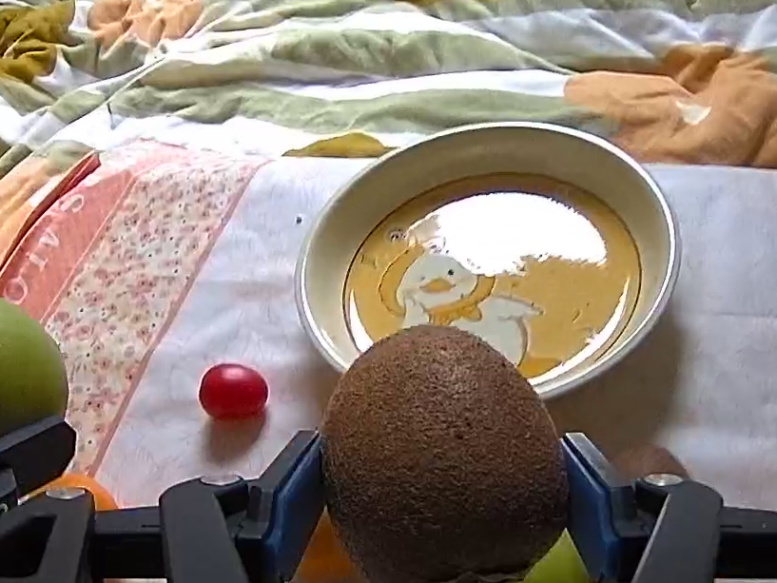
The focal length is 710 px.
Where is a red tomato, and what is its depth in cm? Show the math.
Pixel: (233, 392)
Endpoints: (233, 362), (233, 422)
Size in the image = 422 - 362 = 60 px
Actual size: about 3.1 cm
Distance from the camera = focal length * actual size / size in the image = 710 * 3.1 / 60 = 36.7 cm
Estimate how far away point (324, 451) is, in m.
0.126
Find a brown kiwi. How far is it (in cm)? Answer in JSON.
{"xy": [445, 466], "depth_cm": 11.4}
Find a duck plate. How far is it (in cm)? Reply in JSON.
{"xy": [654, 228], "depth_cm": 36.2}
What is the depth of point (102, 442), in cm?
36.9
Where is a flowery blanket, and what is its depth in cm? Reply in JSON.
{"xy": [426, 0], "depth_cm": 97.5}
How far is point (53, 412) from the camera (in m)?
0.173
